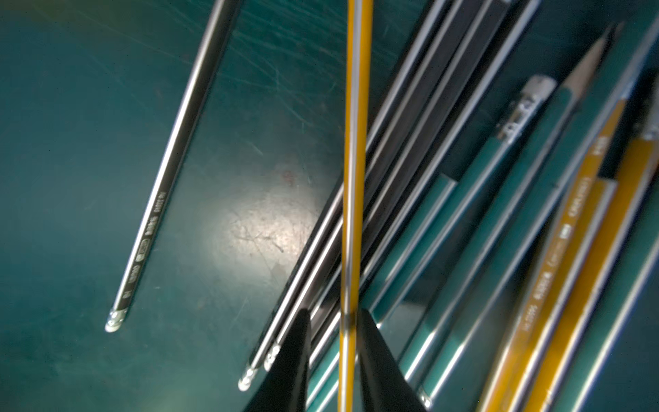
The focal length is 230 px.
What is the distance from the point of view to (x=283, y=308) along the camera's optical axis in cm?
11.3

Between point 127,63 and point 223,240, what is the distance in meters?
0.080

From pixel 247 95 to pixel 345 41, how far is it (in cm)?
4.2

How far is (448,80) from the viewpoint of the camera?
0.076m

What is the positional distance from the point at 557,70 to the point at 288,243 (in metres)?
0.112

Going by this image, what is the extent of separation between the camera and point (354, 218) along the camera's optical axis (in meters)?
0.087

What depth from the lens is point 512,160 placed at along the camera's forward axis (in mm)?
83

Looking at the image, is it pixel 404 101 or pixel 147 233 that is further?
pixel 147 233

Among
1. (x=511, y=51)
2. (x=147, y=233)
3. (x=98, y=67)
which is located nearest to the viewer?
(x=511, y=51)

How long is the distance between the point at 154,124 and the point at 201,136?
2.3cm

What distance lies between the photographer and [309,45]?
81 mm

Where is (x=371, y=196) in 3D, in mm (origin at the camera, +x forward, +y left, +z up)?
(92, -17, 4)

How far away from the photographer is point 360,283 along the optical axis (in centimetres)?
10.2

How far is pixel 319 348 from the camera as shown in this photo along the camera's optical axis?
11.5cm

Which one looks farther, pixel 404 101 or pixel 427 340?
pixel 427 340

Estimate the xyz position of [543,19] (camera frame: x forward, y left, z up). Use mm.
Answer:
(69, -65, 53)

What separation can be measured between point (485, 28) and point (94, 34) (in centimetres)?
14.9

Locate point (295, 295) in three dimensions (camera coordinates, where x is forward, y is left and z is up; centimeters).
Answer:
(11.0, 1.6, -3.9)

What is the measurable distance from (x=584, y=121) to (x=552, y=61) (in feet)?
0.067

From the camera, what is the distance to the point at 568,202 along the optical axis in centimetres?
8.0

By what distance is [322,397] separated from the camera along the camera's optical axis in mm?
124

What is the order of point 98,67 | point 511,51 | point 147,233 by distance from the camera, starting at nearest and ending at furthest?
1. point 511,51
2. point 98,67
3. point 147,233
